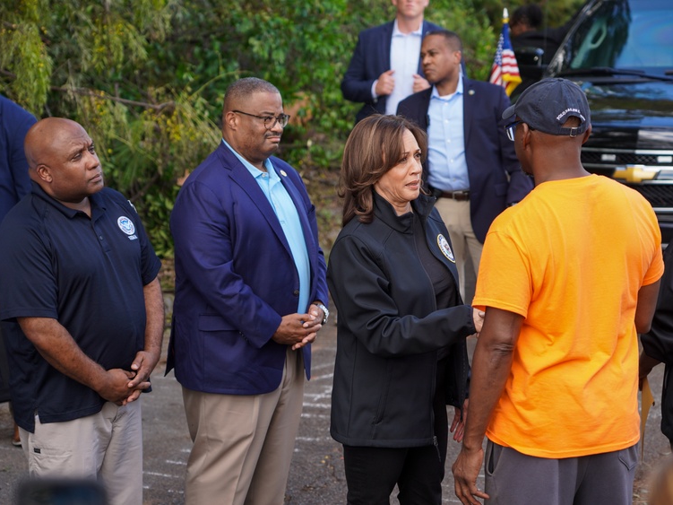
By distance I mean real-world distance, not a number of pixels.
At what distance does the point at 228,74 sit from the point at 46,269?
597 centimetres

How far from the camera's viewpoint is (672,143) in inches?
275

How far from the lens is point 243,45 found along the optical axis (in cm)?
983

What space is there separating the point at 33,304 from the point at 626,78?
579 centimetres

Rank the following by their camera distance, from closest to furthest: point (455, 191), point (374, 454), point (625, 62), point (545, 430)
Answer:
point (545, 430) < point (374, 454) < point (455, 191) < point (625, 62)

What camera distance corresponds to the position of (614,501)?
3.13m

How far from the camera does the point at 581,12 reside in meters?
9.06

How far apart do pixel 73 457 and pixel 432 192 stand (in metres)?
3.82

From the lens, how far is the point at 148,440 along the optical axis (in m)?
5.80

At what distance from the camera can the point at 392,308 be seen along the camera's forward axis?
353cm

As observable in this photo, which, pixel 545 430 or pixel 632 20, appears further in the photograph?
pixel 632 20

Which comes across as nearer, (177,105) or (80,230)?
(80,230)

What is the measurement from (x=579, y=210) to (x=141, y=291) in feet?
6.26

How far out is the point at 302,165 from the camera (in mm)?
11098

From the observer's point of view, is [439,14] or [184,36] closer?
[184,36]

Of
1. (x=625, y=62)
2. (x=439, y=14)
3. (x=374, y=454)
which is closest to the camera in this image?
(x=374, y=454)

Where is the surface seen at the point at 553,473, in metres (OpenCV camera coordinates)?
(0.69, 0.70, 3.03)

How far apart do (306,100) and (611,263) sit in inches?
295

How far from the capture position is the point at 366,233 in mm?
3607

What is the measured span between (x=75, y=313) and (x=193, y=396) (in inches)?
27.0

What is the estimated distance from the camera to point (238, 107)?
4.15 meters

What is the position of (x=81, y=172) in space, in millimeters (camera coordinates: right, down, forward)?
(-1014, -318, 3764)

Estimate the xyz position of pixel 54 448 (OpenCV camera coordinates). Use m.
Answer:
(-1.11, 0.77, 3.72)
